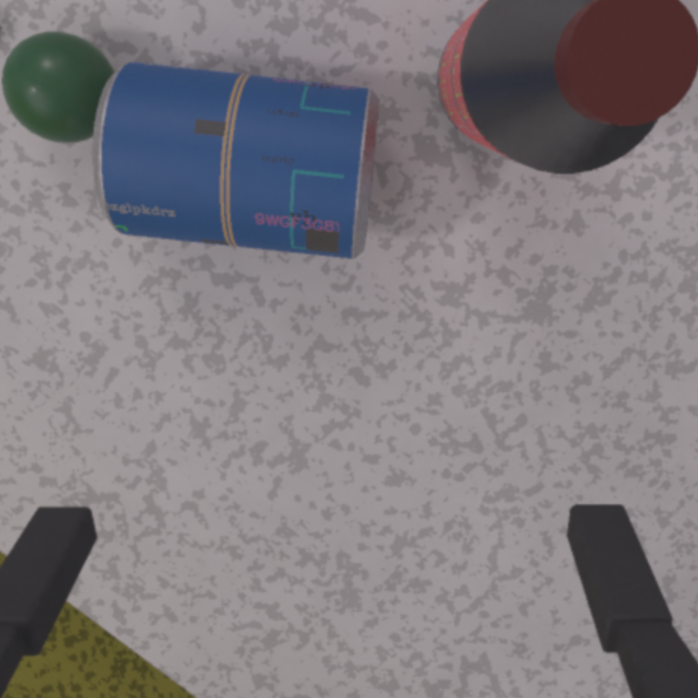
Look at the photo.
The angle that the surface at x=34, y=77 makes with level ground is 10°.
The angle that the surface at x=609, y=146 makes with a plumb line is 26°.
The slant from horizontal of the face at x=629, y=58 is 0°.
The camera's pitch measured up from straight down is 19°.
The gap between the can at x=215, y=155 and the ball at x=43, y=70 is 0.007 m.
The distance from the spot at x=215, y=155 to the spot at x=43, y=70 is 0.086 m.
